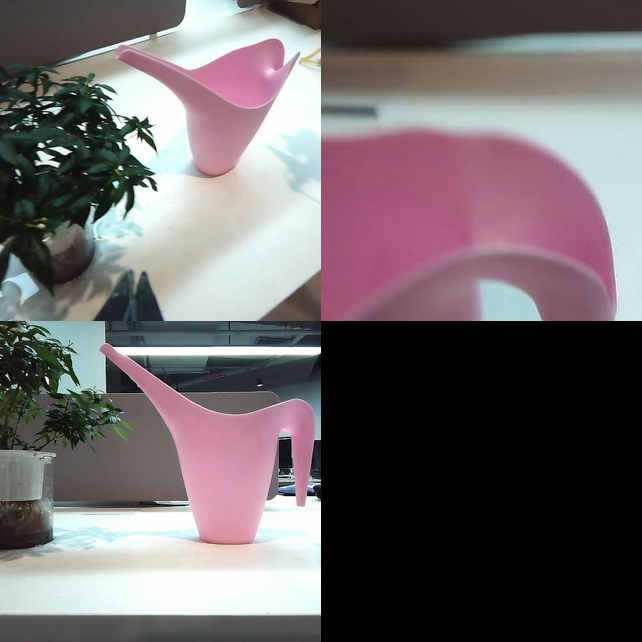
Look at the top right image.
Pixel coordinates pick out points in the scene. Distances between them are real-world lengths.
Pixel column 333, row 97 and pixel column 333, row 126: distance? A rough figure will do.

7 centimetres

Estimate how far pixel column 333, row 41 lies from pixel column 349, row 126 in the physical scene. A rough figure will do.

19 centimetres

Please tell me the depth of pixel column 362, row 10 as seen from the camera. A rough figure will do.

68 centimetres

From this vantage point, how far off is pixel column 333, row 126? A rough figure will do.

62 centimetres

